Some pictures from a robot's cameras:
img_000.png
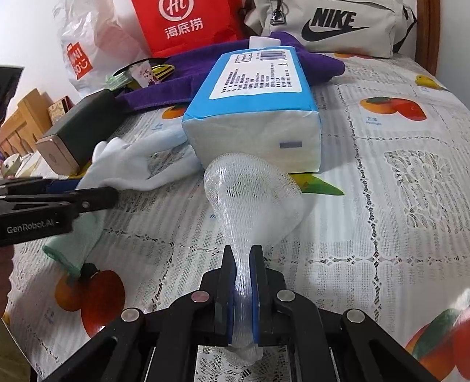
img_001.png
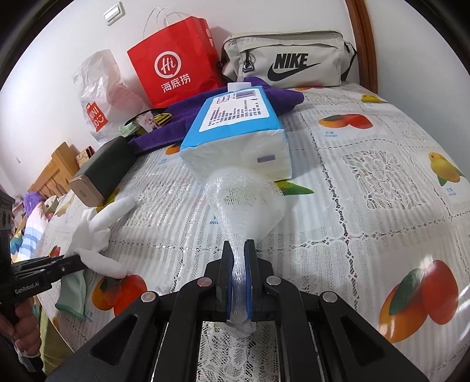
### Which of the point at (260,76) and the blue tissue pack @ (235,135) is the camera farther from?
The point at (260,76)

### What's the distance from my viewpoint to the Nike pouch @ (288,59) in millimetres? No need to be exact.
331 mm

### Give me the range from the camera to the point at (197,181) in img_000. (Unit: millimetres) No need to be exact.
178 mm

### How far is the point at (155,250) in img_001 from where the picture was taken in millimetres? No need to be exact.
146 mm

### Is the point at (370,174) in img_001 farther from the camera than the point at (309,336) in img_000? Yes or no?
Yes

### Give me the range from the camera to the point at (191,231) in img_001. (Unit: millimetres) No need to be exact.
150 mm

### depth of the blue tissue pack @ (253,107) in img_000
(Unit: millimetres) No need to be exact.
130 mm

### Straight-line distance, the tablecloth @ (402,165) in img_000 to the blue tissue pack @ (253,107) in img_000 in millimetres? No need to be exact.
127 mm

